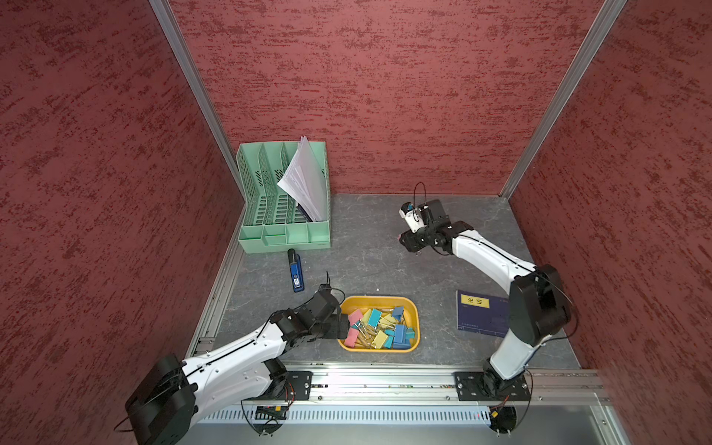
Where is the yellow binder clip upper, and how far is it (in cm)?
(379, 340), 80.4 cm
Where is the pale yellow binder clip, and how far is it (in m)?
(387, 322), 0.847 m
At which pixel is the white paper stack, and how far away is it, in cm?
(305, 179), 95.6 cm
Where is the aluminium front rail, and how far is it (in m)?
(426, 386), 0.769 m
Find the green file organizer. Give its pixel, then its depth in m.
(270, 211), 1.111 m
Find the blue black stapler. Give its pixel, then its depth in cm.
(295, 261), 97.8 cm
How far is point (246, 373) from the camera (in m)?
0.597
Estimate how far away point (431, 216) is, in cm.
71.9
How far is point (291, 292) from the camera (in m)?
0.938
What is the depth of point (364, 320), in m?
0.854
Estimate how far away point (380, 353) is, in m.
0.807
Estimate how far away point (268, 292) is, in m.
0.941
